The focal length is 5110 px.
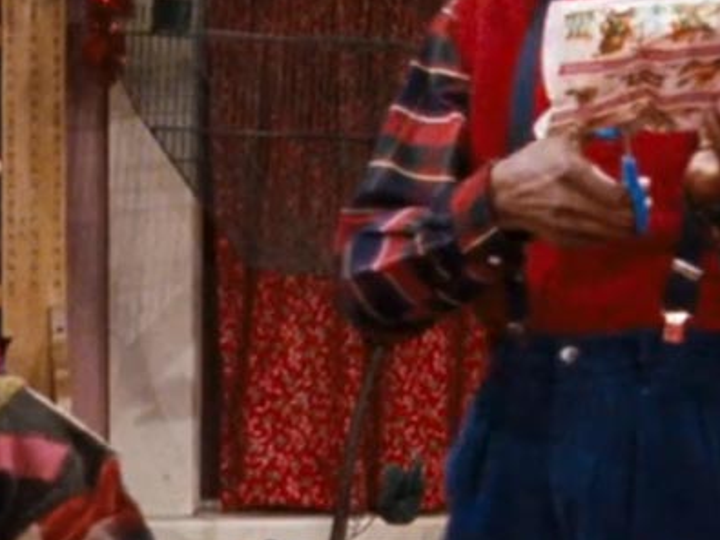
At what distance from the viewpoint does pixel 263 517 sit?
283 inches

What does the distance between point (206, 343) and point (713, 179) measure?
11.3 ft

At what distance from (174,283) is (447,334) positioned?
15.2 inches

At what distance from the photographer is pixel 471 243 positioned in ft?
13.1

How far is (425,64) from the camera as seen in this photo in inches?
168

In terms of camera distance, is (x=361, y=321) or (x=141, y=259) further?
(x=141, y=259)

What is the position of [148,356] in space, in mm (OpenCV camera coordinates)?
(-294, 121, 7104)

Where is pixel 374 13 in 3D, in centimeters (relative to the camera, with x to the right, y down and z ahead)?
(2, -33, 663)

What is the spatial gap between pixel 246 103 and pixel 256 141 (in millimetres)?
59

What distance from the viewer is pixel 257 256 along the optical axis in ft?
20.9

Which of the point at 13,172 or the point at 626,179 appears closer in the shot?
the point at 626,179

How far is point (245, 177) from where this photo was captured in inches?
252

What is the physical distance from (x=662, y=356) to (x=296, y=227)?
238 cm

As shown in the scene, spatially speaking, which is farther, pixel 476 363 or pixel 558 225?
pixel 476 363

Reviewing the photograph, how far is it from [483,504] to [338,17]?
253 cm

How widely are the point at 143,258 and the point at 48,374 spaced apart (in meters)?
0.48

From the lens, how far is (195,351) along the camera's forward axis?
7119mm

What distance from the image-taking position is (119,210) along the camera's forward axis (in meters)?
7.02

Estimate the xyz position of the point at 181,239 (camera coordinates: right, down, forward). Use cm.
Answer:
(-25, -4, 706)

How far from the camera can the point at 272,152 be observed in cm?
638

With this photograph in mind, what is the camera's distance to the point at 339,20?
665 cm
